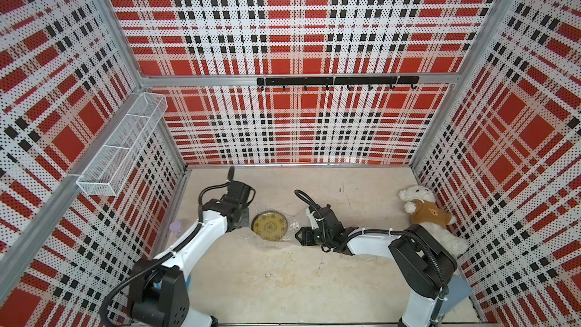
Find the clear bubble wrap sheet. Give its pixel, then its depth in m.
(273, 268), 0.903 m
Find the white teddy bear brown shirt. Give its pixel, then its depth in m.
(420, 202), 0.978 m
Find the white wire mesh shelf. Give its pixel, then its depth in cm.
(131, 132), 81.5 cm
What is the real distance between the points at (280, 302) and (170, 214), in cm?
62.7
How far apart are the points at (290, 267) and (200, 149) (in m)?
0.722
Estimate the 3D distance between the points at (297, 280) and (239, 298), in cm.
21.1
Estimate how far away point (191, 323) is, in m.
0.560
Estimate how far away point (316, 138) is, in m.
1.178
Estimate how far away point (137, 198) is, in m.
0.916
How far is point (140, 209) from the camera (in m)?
0.936
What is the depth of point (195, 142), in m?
1.168
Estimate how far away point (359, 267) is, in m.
0.900
